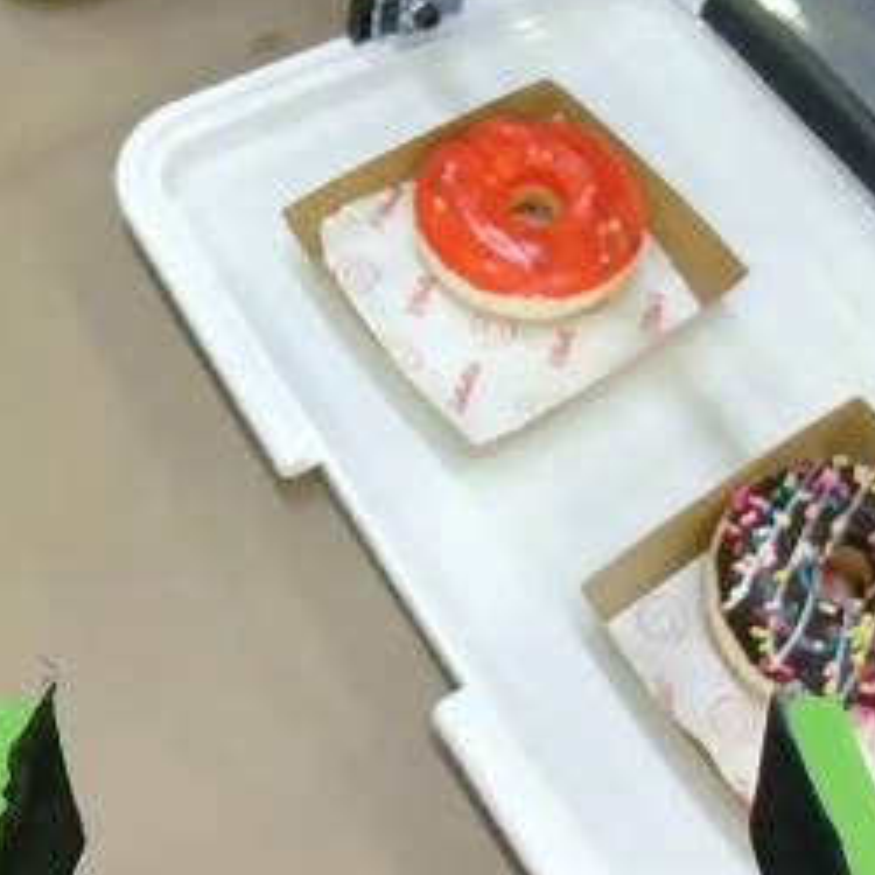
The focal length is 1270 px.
the red donut at (530,204), width
Report lengths in m. Answer: 0.09 m
I want to know how far the red donut at (530,204) is from the camera. Report lengths in m. Answer: 0.50 m
I want to know how far the white tray at (600,792) is from the camera. Report lengths in m. Answer: 0.41 m
Tell me the distance between the white tray at (600,792) and the chocolate donut at (841,593). Report lengths in m. Answer: 0.11 m
